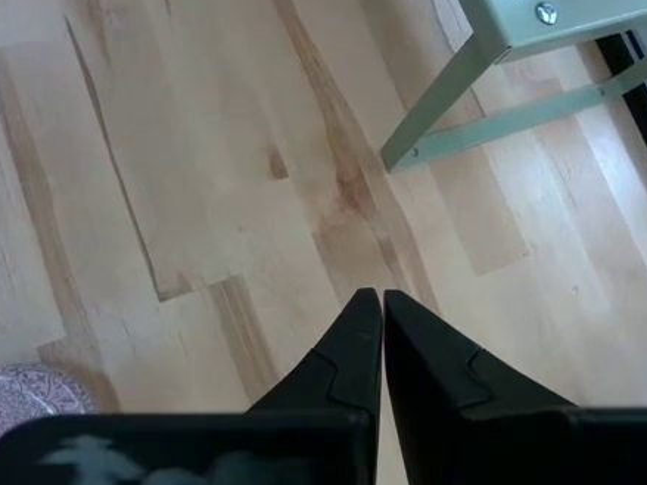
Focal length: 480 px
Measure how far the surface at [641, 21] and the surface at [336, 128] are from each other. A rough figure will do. Approximately 16 cm
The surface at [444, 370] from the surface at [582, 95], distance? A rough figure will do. Approximately 35 cm
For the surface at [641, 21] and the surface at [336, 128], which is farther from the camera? The surface at [336, 128]
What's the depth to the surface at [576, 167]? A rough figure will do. Approximately 33 cm
